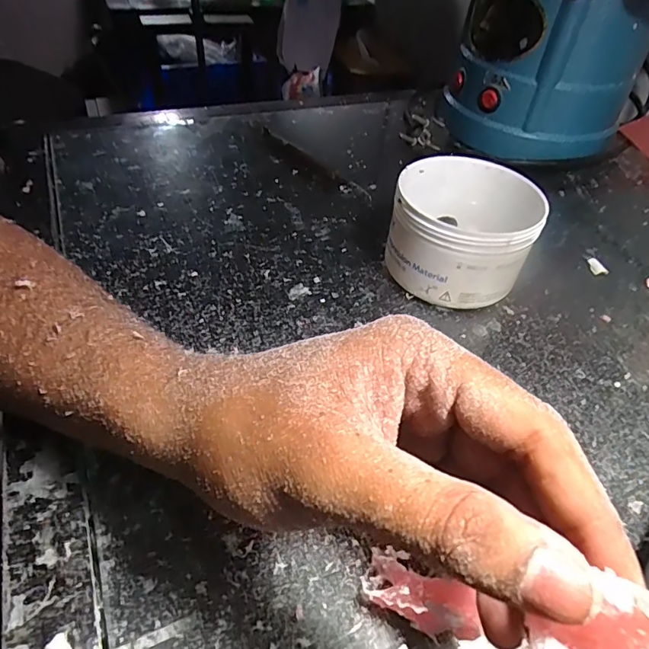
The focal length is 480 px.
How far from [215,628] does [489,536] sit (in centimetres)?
12.5

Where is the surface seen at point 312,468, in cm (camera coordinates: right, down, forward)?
(-0.3, 3.6, 12.0)

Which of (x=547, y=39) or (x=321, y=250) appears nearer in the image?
(x=321, y=250)

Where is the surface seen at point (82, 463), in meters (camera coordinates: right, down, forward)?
(-0.113, 0.065, 0.225)

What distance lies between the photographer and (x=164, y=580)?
0.621ft

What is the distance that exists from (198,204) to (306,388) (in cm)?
28.0

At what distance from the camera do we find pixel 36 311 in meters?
0.194

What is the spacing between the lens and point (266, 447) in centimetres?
13.0

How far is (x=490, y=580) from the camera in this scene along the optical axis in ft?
0.350

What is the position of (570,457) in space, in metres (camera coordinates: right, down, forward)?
(0.065, 0.035, 0.127)

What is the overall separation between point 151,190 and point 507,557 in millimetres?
367

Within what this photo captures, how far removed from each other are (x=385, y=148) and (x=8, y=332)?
37.5 cm

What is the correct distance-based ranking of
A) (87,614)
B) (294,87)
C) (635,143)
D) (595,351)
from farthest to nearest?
(294,87) → (635,143) → (595,351) → (87,614)

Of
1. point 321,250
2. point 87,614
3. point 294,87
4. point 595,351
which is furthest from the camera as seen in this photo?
point 294,87

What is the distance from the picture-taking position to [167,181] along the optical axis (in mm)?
389

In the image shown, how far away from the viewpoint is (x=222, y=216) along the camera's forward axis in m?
0.366

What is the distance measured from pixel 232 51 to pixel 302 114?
367mm

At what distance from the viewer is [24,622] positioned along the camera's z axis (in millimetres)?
178

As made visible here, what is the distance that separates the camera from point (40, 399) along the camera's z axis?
0.597ft

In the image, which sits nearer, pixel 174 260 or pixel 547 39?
pixel 174 260

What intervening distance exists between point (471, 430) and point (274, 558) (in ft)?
0.355

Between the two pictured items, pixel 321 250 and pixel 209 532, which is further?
pixel 321 250

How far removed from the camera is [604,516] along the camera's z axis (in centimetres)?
12.3
